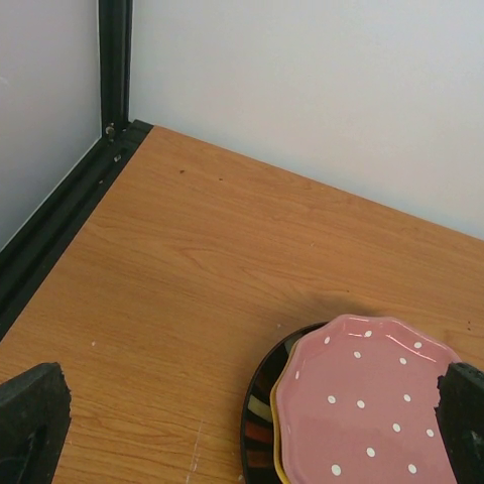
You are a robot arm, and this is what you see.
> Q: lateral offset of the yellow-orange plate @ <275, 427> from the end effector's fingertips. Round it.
right 2 cm
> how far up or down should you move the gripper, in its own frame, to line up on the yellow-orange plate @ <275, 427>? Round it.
down 17 cm
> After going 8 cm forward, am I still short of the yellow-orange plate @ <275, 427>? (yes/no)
yes
